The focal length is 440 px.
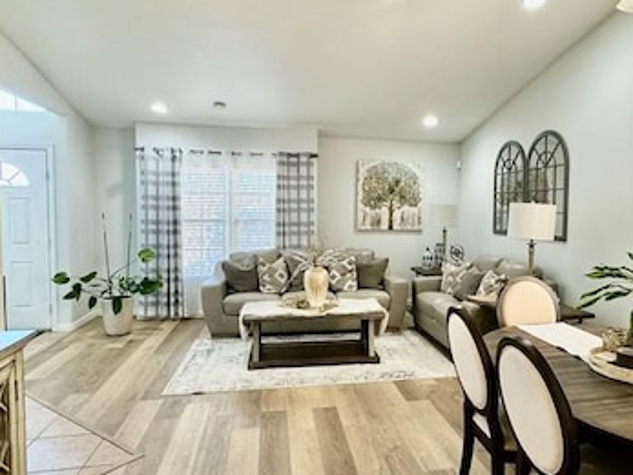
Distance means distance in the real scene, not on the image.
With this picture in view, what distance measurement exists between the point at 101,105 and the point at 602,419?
5.57m

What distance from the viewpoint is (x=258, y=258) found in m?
5.46

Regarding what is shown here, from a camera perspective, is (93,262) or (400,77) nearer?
(400,77)

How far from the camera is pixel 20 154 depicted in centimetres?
526

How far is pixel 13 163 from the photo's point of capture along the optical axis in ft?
17.3

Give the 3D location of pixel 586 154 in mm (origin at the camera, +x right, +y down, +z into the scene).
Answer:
(2394, -732, 3567)

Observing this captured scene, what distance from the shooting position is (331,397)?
334 centimetres

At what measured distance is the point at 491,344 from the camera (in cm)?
214

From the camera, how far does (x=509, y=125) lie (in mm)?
4811

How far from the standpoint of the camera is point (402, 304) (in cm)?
510

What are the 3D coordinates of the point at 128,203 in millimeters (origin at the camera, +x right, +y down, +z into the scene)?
(-2368, -449, 6209)

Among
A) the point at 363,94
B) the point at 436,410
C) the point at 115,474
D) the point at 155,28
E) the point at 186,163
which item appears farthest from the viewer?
the point at 186,163

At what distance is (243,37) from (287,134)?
2.20 m

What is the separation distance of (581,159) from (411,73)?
1820 millimetres

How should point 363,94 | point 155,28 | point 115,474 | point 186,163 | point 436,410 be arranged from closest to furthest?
point 115,474, point 436,410, point 155,28, point 363,94, point 186,163

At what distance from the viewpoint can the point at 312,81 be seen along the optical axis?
455cm

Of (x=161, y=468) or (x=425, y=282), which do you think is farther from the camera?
(x=425, y=282)

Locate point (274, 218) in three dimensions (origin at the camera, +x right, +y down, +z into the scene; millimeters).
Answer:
(-488, -262, 6063)

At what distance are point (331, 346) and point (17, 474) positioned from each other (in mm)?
2998

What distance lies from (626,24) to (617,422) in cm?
326

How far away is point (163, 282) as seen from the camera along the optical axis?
229 inches

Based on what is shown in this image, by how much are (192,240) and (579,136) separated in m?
4.66

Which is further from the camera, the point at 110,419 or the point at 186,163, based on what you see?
the point at 186,163
